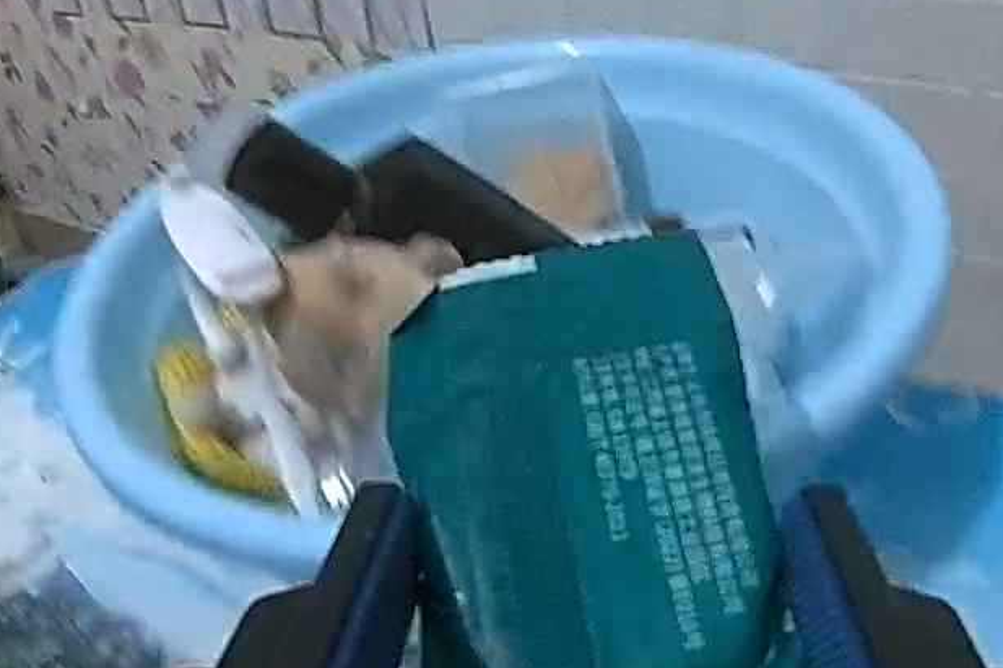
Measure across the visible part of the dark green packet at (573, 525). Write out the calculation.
Physical size ≈ 4.0 cm
Edges: (427, 544), (768, 501)
Size in pixels = √((768 − 427)² + (544 − 501)²) = 344 px
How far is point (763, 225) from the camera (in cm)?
33.7
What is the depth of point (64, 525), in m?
0.317
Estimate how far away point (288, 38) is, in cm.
101.5
